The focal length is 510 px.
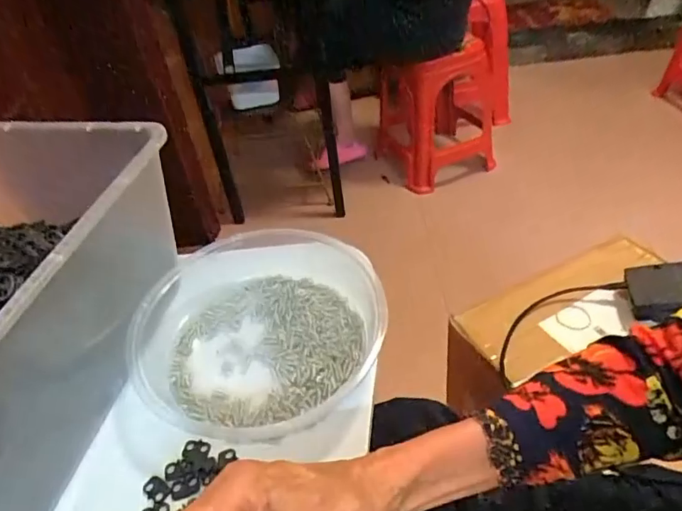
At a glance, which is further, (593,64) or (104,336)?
(593,64)

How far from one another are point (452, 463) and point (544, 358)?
17.12 inches

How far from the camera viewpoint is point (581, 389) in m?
0.31

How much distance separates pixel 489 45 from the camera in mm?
1771

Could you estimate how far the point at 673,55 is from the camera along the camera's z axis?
2.25m

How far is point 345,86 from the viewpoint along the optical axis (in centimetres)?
189.8

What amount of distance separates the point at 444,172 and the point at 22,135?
1542mm

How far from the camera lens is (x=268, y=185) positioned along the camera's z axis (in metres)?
1.82

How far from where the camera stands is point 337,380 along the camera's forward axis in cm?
36.4

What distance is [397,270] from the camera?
2209mm

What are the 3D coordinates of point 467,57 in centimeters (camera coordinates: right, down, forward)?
(40.5, -63.6, 163.2)

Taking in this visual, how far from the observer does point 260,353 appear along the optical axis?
0.40m

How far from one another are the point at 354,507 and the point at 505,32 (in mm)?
2150

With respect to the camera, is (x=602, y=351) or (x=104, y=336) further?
(x=104, y=336)

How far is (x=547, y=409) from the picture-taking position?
0.30m

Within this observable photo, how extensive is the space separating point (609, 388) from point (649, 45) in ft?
8.16

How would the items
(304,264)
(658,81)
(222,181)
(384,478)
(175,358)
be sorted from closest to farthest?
(384,478)
(175,358)
(304,264)
(222,181)
(658,81)

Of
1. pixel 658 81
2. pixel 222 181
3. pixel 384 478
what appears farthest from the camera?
pixel 658 81

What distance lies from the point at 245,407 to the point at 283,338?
0.06 m

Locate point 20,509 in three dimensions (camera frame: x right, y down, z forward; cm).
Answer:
(-20.4, 16.1, 32.3)

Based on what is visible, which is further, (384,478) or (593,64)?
(593,64)

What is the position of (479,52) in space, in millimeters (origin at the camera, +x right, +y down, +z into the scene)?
(456, -669, 1675)

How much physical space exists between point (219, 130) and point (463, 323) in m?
1.26
